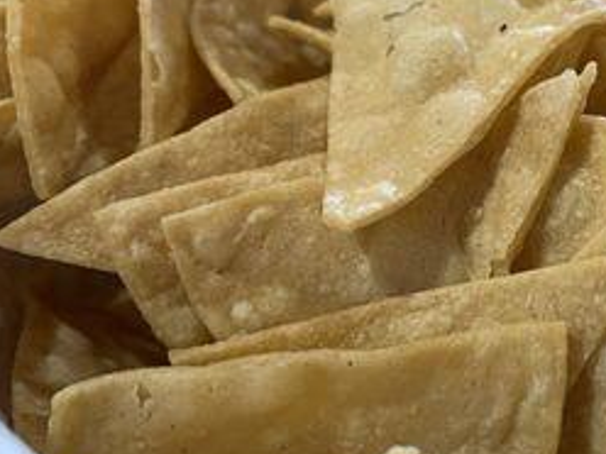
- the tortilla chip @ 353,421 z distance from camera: 273 mm
